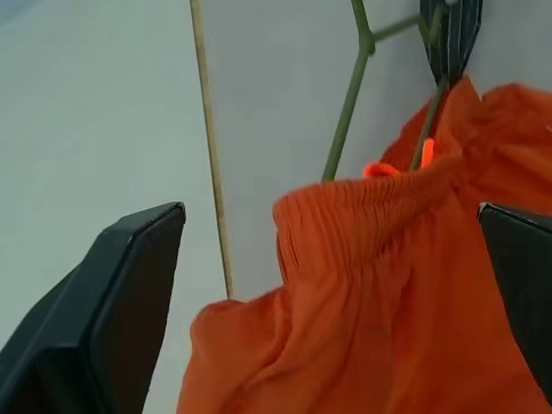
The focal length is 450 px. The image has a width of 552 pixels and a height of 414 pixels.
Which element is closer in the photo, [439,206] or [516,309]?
[516,309]

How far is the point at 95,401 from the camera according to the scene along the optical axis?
66mm

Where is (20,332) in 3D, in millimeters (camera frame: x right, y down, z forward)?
(-36, 18, 64)

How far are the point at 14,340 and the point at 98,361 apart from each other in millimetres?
12

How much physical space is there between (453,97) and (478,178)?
53 mm

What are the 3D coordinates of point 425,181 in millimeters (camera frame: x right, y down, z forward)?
(69, -12, 204)

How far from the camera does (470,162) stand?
277mm

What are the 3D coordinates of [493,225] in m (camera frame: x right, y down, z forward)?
(0.048, 0.004, 0.099)

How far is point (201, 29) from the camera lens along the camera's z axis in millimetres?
494

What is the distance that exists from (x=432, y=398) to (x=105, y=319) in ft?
0.71

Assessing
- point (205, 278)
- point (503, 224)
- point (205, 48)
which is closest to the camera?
point (503, 224)

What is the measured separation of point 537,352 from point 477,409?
0.569ft

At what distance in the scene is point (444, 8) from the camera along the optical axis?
0.913ft

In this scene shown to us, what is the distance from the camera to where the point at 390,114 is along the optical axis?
0.33 meters

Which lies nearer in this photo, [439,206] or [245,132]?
[439,206]

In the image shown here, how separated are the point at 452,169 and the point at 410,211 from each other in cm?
4.7

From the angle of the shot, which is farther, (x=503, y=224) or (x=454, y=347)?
(x=454, y=347)

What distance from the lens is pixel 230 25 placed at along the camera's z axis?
47.4cm

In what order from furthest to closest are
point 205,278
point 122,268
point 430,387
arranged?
point 205,278
point 430,387
point 122,268

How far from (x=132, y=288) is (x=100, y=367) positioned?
0.01 m

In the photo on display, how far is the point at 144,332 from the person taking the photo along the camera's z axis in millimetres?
78

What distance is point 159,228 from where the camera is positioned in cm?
8.7

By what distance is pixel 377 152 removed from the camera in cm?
32.3
